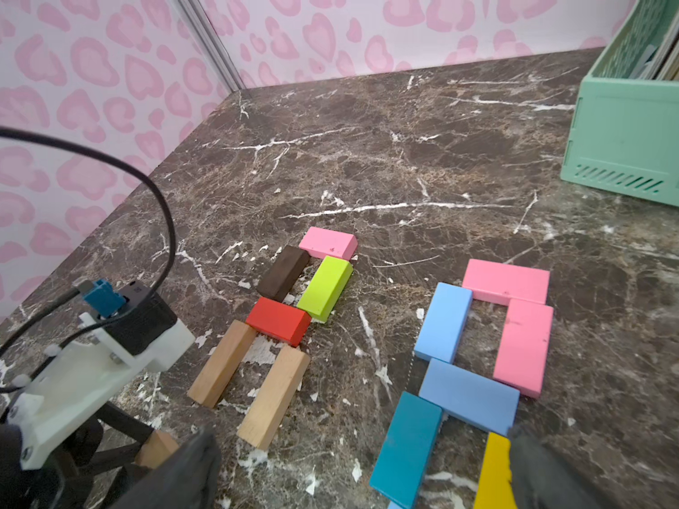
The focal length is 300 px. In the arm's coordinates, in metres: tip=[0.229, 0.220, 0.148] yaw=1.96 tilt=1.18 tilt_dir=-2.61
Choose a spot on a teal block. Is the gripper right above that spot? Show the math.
Teal block: at (406, 450)
Going straight down, the gripper lands at: (429, 494)
Gap right in the image ≈ -0.010 m
Gap up in the image ≈ 0.020 m
Image right, in the arm's axes = (cos(yaw), sin(yaw)) = (cos(1.96), sin(1.96)) = (-0.379, 0.925)
Image up, in the arm's axes = (-sin(yaw), cos(yaw)) = (-0.925, -0.379)
Move = gap right × image right + gap up × image up = -0.010 × (-0.379, 0.925) + 0.020 × (-0.925, -0.379) = (-0.015, -0.017) m
Goal = tip + move = (0.229, 0.220) + (-0.015, -0.017) = (0.214, 0.203) m
Length of the move = √((-0.015)² + (-0.017)²) = 0.023 m
Lined up (within 0.02 m)? 0.023 ≥ 0.02, so no
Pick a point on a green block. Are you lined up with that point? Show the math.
Green block: at (326, 288)
Going straight down, the gripper lands at: (429, 494)
Gap right in the image ≈ -0.076 m
Gap up in the image ≈ 0.153 m
Image right, in the arm's axes = (cos(yaw), sin(yaw)) = (cos(1.96), sin(1.96)) = (-0.379, 0.925)
Image up, in the arm's axes = (-sin(yaw), cos(yaw)) = (-0.925, -0.379)
Move = gap right × image right + gap up × image up = -0.076 × (-0.379, 0.925) + 0.153 × (-0.925, -0.379) = (-0.113, -0.128) m
Goal = tip + move = (0.229, 0.220) + (-0.113, -0.128) = (0.116, 0.092) m
Length of the move = √((-0.113)² + (-0.128)²) = 0.171 m
Lined up (within 0.02 m)? 0.171 ≥ 0.02, so no
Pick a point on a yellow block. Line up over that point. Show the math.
Yellow block: at (494, 487)
Going straight down, the gripper lands at: (429, 494)
Gap right in the image ≈ 0.040 m
Gap up in the image ≈ 0.001 m
Image right, in the arm's axes = (cos(yaw), sin(yaw)) = (cos(1.96), sin(1.96)) = (-0.379, 0.925)
Image up, in the arm's axes = (-sin(yaw), cos(yaw)) = (-0.925, -0.379)
Move = gap right × image right + gap up × image up = 0.040 × (-0.379, 0.925) + 0.001 × (-0.925, -0.379) = (-0.016, 0.037) m
Goal = tip + move = (0.229, 0.220) + (-0.016, 0.037) = (0.213, 0.257) m
Length of the move = √((-0.016)² + 0.037²) = 0.040 m
Already lined up (within 0.02 m)? 0.040 ≥ 0.02, so no
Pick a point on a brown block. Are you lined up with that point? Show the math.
Brown block: at (283, 272)
Going straight down, the gripper lands at: (429, 494)
Gap right in the image ≈ -0.128 m
Gap up in the image ≈ 0.182 m
Image right, in the arm's axes = (cos(yaw), sin(yaw)) = (cos(1.96), sin(1.96)) = (-0.379, 0.925)
Image up, in the arm's axes = (-sin(yaw), cos(yaw)) = (-0.925, -0.379)
Move = gap right × image right + gap up × image up = -0.128 × (-0.379, 0.925) + 0.182 × (-0.925, -0.379) = (-0.120, -0.187) m
Goal = tip + move = (0.229, 0.220) + (-0.120, -0.187) = (0.109, 0.033) m
Length of the move = √((-0.120)² + (-0.187)²) = 0.222 m
Lined up (within 0.02 m)? 0.222 ≥ 0.02, so no
